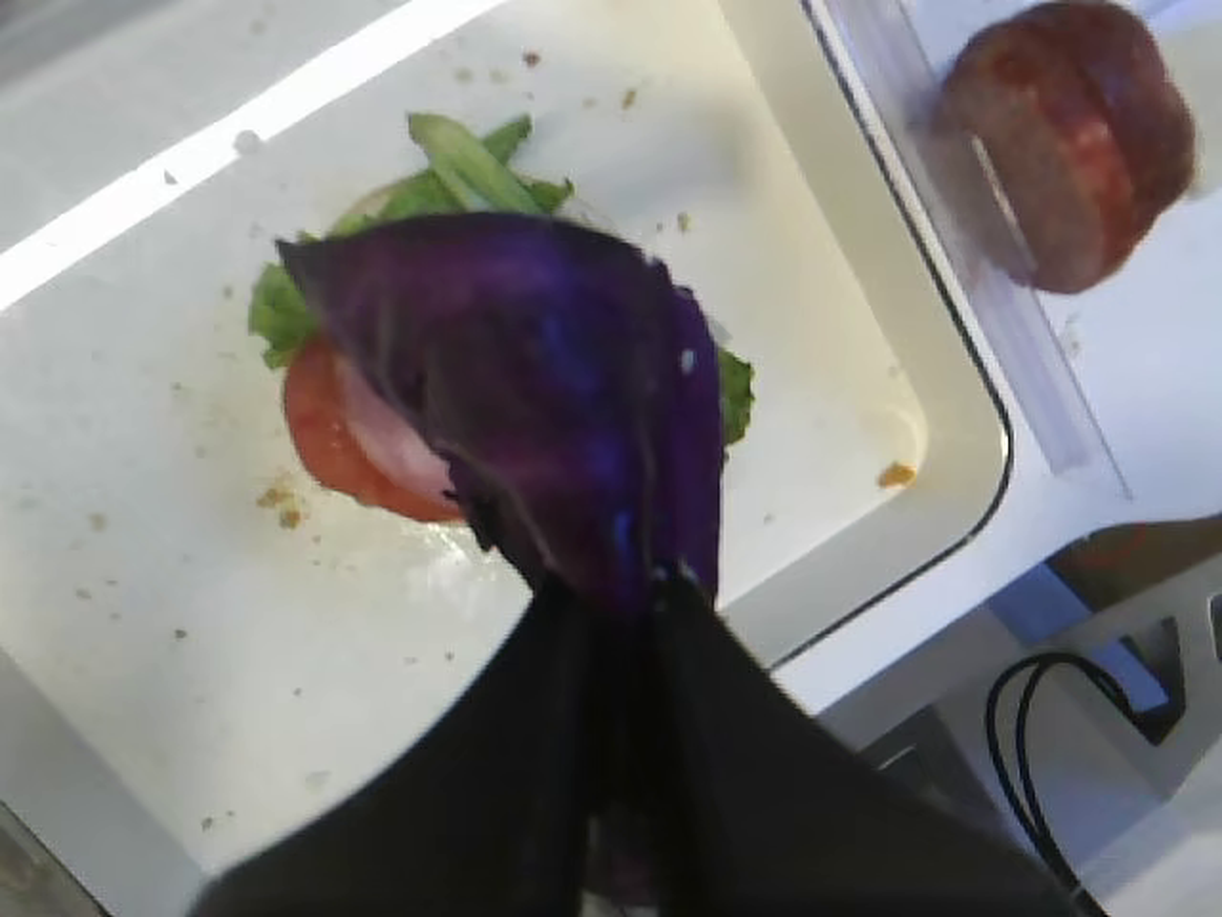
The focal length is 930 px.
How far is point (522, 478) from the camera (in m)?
0.10
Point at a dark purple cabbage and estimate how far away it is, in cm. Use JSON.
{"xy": [545, 354], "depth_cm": 10.5}
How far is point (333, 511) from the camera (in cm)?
23.8
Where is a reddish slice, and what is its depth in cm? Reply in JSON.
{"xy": [333, 457], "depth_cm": 20.7}
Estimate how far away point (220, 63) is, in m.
0.21
